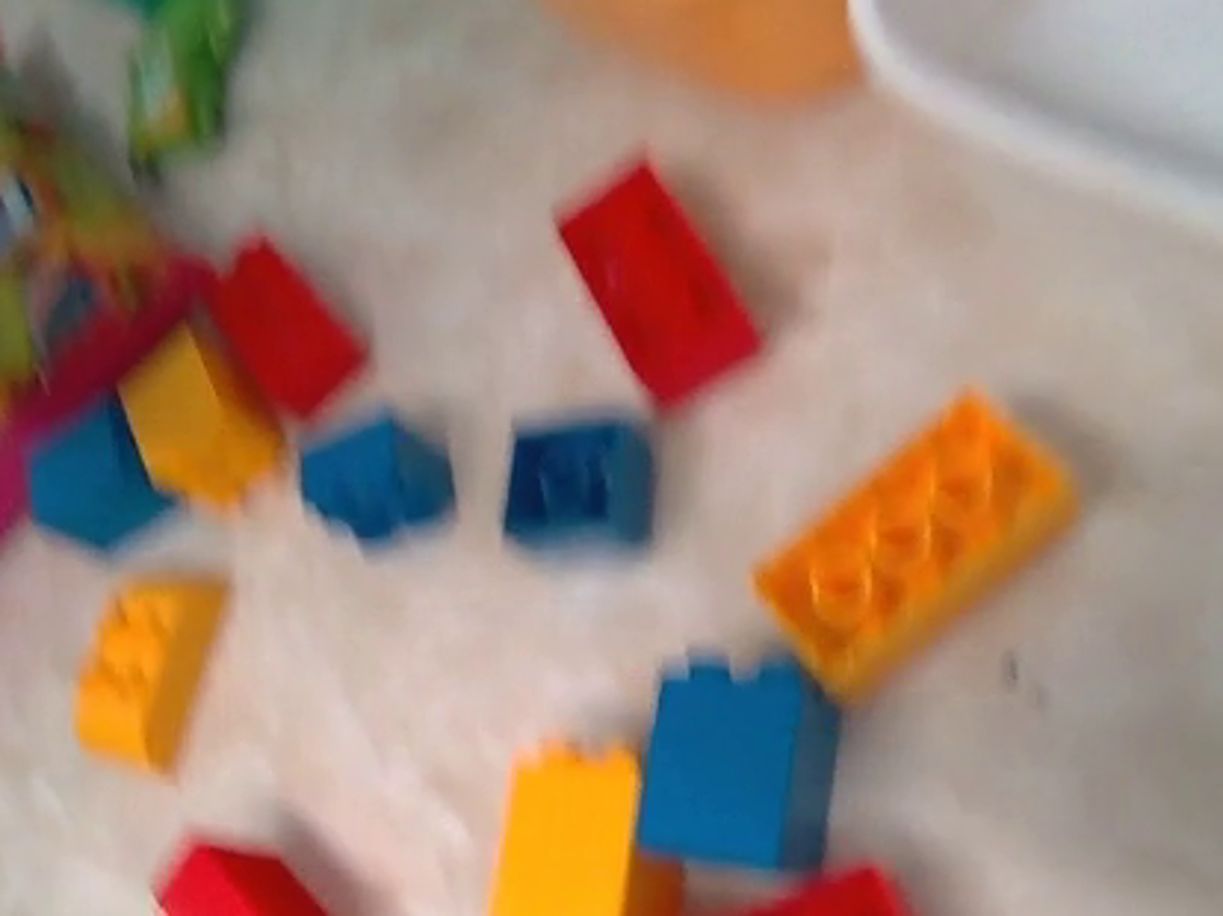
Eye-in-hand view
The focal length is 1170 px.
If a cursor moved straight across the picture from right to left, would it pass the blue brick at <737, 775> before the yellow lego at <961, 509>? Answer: no
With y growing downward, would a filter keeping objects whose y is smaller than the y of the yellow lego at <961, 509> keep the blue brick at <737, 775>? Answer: no
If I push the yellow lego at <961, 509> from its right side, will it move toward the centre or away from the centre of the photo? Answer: toward the centre
